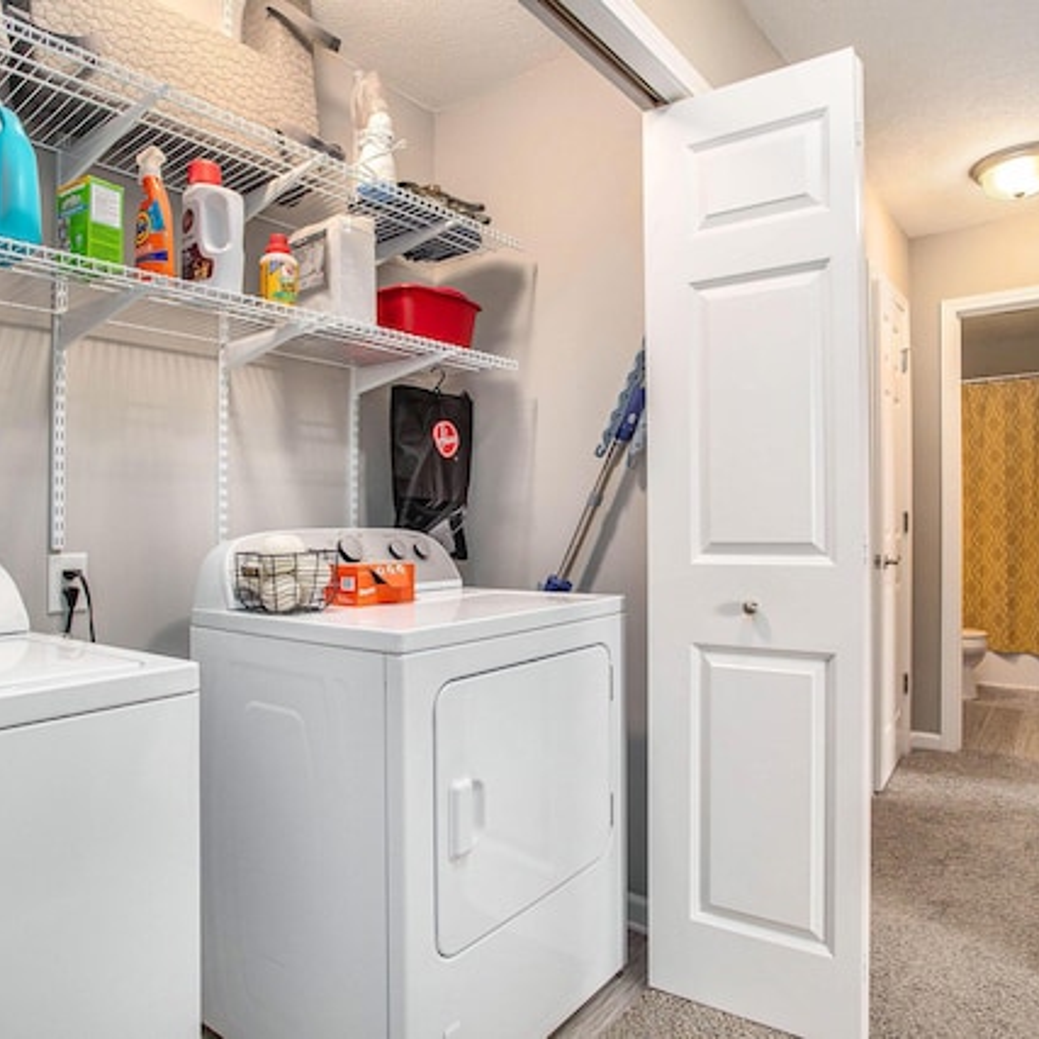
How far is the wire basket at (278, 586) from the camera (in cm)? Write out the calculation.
Endpoints: (233, 583), (330, 580)
Physical size ≈ 19.1 cm
Apparent size = √((330 - 233)² + (583 - 580)²) = 97 px
Focal length ≈ 820 px
Distance = focal length × physical size / apparent size = 820 × 19.1 / 97 = 161.5 cm
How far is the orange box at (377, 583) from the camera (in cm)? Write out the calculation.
Endpoints: (329, 585), (416, 583)
Physical size ≈ 18.9 cm
Apparent size = √((416 - 329)² + (585 - 583)²) = 87 px
Distance = focal length × physical size / apparent size = 820 × 18.9 / 87 = 178.1 cm
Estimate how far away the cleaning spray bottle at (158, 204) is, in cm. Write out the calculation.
Endpoints: (156, 146), (156, 274)
Physical size ≈ 25.0 cm
Apparent size = 274 - 146 = 128 px
Distance = focal length × physical size / apparent size = 820 × 25.0 / 128 = 160.2 cm
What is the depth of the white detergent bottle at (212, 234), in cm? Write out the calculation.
Endpoints: (212, 160), (212, 287)
Physical size ≈ 25.6 cm
Apparent size = 287 - 160 = 127 px
Distance = focal length × physical size / apparent size = 820 × 25.6 / 127 = 165.3 cm
